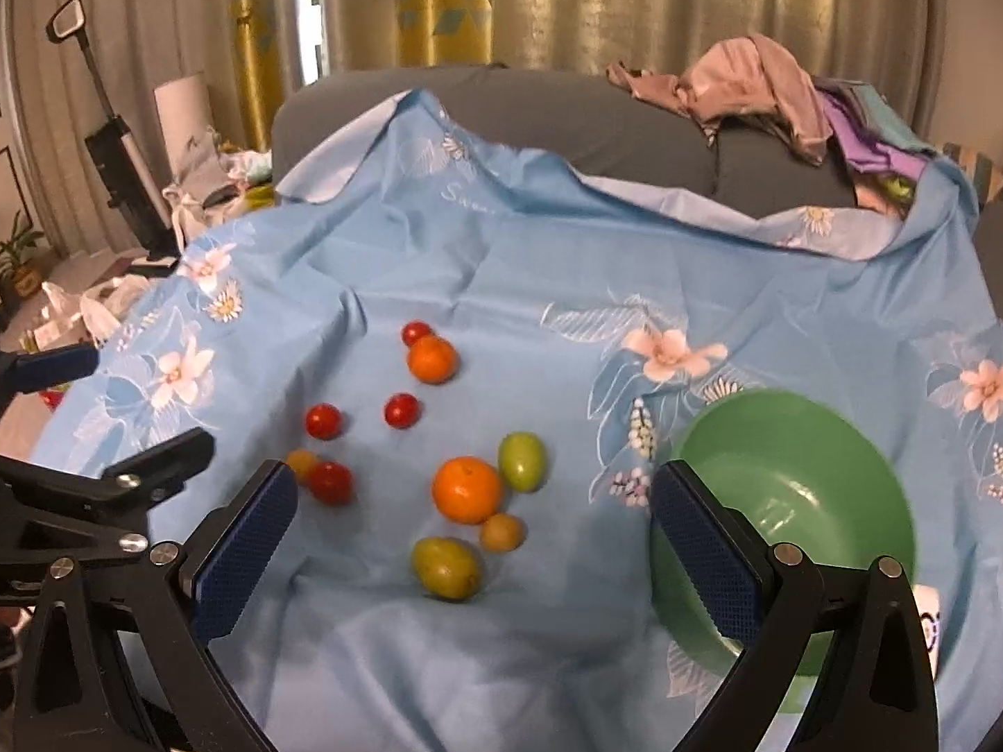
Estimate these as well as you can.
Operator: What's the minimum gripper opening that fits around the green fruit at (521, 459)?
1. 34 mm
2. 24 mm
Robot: 1
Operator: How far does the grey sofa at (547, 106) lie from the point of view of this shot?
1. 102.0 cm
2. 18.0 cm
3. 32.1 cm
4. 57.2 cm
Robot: 4
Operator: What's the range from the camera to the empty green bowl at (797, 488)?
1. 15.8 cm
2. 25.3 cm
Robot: 2
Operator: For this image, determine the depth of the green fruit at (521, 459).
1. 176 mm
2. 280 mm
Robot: 2
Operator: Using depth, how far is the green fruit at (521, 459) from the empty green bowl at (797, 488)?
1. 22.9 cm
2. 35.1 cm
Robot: 1
